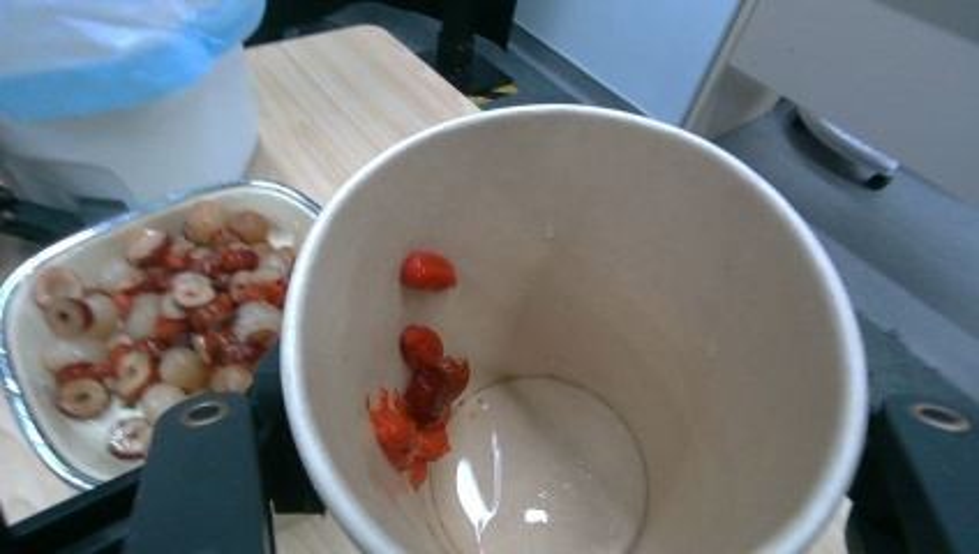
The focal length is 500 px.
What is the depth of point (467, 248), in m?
0.119
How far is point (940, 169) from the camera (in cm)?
108.6
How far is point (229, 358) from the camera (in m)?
0.207
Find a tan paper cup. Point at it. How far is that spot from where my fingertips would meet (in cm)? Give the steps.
Where the fingertips would meet: at (527, 305), depth ≈ 11.2 cm
Tan paper cup: at (643, 317), depth ≈ 12.5 cm
Forward = object depth - fingertip depth = 12.5 - 11.2 = 1.3 cm
Right of the fingertips ≈ 3.0 cm
Down from the fingertips ≈ 0.4 cm
Straight-line distance = sqrt(forward^2 + right^2 + down^2) = sqrt(1.3^2 + 3.0^2 + 0.4^2) = 3.3 cm
